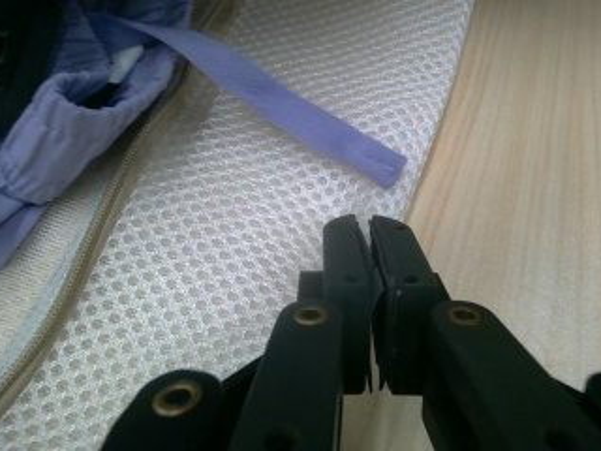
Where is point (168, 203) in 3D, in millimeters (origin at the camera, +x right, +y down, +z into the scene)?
(-34, -6, 106)

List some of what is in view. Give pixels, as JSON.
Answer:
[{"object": "lilac strap", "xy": [284, 93]}]

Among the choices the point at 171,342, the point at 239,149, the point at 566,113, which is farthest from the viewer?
the point at 566,113

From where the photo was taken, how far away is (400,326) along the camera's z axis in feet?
0.236

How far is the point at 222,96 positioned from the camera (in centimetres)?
12.6

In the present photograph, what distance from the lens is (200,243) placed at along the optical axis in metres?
0.102

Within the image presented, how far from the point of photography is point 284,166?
0.113 m

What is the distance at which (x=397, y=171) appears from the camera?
0.107m

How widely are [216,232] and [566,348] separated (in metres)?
0.099

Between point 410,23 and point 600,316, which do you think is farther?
point 410,23

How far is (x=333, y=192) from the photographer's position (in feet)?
0.350

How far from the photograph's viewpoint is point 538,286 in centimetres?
11.4

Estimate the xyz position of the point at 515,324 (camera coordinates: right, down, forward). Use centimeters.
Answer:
(6.0, 2.7, 11.0)

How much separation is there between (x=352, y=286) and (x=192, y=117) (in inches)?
3.04

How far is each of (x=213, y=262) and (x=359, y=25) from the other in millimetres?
111

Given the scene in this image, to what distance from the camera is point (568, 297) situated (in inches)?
4.42

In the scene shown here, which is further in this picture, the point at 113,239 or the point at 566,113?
the point at 566,113

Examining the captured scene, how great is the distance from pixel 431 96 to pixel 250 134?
6.7 centimetres
